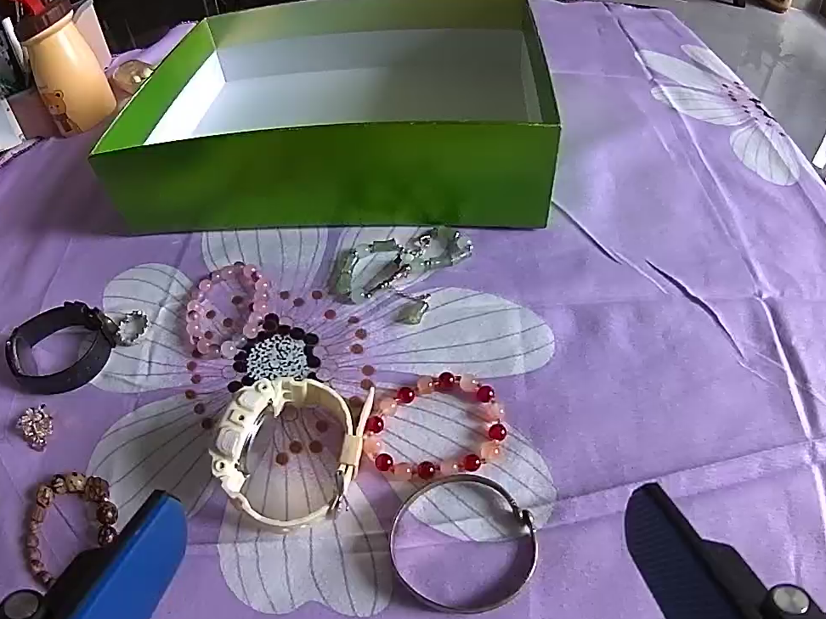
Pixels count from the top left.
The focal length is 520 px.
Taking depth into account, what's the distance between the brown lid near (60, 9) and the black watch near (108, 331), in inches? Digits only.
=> 14
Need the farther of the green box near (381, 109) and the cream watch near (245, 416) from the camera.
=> green box
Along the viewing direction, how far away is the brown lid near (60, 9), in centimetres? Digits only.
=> 33
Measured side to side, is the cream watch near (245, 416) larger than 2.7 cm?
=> yes
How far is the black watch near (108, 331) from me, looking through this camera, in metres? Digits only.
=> 0.27
